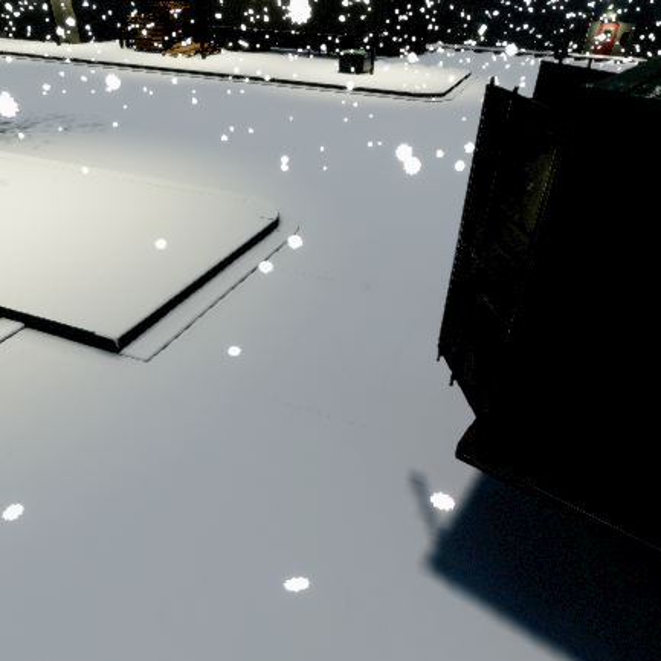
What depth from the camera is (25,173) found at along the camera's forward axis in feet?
37.5

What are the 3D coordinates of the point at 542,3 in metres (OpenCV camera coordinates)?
(18.05, -27.69, 41.68)

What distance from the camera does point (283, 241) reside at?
921cm

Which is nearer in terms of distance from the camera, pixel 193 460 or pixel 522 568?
pixel 522 568

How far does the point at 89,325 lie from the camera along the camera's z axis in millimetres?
6406

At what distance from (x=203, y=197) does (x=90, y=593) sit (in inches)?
325

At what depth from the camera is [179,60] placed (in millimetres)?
29190

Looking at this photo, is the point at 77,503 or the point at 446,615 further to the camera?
the point at 77,503

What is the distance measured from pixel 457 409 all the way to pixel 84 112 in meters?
18.5

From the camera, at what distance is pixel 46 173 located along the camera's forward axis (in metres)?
11.5

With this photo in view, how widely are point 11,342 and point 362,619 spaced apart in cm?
565

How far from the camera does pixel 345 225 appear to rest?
33.3 ft

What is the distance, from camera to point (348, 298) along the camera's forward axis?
7.68 meters

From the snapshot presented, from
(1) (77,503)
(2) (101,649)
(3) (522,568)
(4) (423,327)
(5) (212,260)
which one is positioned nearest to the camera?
(2) (101,649)

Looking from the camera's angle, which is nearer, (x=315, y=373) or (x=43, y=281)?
(x=315, y=373)

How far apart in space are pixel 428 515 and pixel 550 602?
45.9 inches

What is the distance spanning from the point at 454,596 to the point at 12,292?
690 centimetres

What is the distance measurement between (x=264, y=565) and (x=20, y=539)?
2109mm

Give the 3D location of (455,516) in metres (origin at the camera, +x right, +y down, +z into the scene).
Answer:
(1.16, 1.72, 4.44)

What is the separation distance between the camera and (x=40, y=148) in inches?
554

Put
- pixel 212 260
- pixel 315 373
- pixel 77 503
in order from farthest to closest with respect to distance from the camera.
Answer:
pixel 212 260, pixel 315 373, pixel 77 503

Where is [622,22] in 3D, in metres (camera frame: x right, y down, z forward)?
(23.94, -25.25, 40.07)

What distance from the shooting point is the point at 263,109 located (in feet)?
64.5
